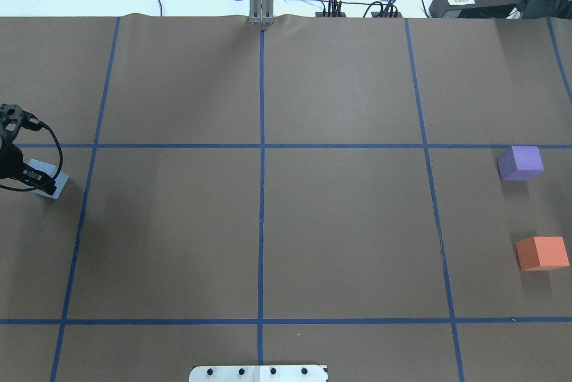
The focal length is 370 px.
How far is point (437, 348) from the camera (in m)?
0.74
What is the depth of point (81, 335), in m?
0.74
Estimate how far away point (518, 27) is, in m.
1.03
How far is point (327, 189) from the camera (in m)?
0.86
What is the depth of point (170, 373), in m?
0.72
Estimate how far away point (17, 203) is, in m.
0.84
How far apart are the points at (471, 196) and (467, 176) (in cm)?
5.0
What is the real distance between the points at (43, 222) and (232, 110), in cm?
50.6
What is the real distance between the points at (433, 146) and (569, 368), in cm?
52.7
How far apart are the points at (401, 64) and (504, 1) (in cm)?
45.8
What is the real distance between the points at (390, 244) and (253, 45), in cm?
63.2
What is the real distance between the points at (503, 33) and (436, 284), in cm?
73.9
